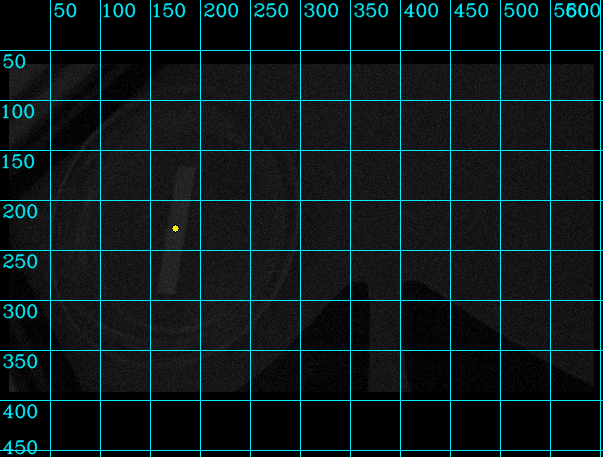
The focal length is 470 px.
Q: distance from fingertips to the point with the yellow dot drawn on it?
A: about 19.1 centimetres
